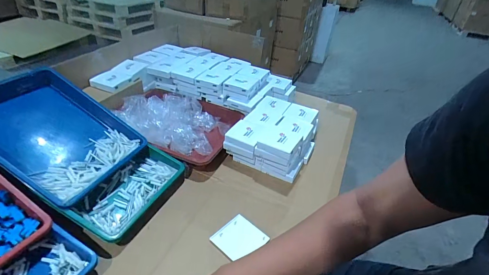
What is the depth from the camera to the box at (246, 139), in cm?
72.4
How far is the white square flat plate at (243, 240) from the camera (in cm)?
54.9
